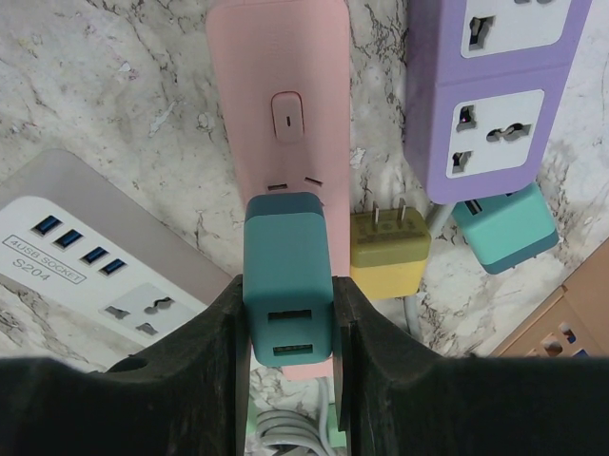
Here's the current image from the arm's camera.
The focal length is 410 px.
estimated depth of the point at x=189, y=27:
15cm
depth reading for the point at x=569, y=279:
28cm
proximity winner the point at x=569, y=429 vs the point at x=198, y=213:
the point at x=569, y=429
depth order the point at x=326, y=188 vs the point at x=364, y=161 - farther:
the point at x=364, y=161
